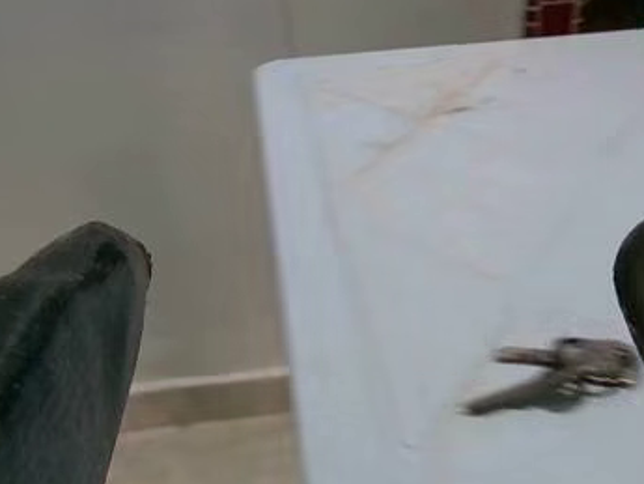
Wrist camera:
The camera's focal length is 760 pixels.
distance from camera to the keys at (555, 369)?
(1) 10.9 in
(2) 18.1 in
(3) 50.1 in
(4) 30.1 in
(1)
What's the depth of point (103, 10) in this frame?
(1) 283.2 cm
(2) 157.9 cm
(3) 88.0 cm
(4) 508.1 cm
(3)
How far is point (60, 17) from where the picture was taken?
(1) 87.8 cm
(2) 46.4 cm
(1)
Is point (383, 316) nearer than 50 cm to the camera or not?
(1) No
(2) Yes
(2)
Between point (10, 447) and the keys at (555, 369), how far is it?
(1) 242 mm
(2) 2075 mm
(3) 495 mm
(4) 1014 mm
(1)
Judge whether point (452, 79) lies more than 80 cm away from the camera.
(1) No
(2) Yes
(1)
